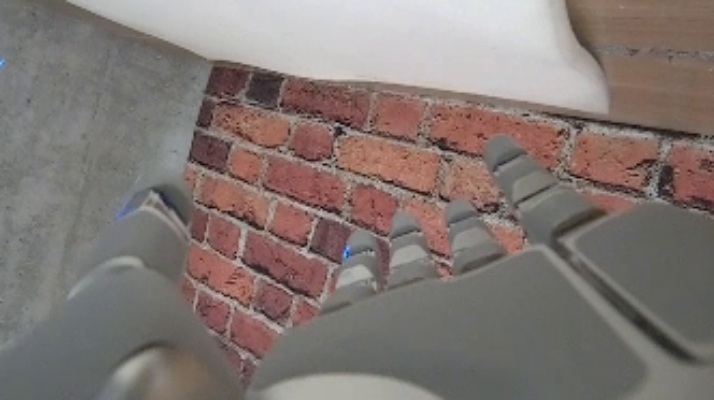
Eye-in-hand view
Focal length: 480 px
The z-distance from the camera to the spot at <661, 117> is 508 mm.
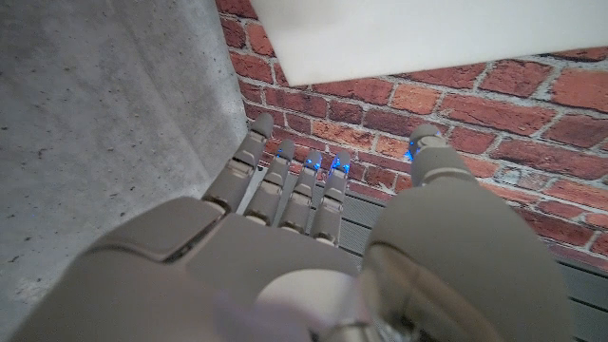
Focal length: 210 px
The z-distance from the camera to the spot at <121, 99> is 395 mm.
